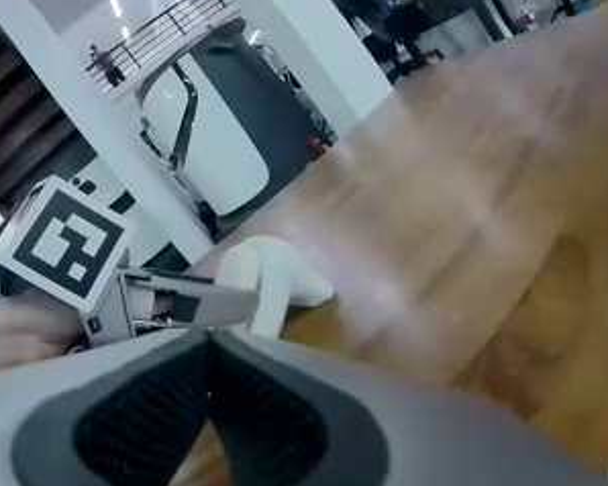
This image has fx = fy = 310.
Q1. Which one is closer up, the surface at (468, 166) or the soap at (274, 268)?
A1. the soap at (274, 268)

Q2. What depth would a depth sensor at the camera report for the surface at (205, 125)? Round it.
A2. about 52 inches

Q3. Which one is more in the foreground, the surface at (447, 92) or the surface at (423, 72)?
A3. the surface at (447, 92)

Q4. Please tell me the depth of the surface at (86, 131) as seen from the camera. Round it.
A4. about 37 inches

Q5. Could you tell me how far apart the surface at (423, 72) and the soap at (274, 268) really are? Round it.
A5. about 26 inches

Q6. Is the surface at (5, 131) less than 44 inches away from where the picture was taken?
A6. no

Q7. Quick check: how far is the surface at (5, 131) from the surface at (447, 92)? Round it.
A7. about 112 inches

